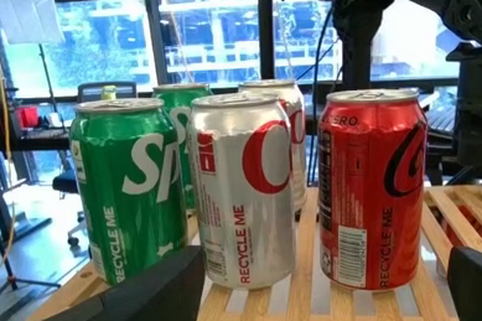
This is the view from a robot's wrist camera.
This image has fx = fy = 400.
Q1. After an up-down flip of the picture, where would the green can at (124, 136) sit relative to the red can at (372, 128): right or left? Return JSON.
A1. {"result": "left"}

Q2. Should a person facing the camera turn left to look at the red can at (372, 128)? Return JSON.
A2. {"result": "yes"}

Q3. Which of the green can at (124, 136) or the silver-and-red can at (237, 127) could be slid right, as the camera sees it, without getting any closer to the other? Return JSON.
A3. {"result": "the silver-and-red can"}

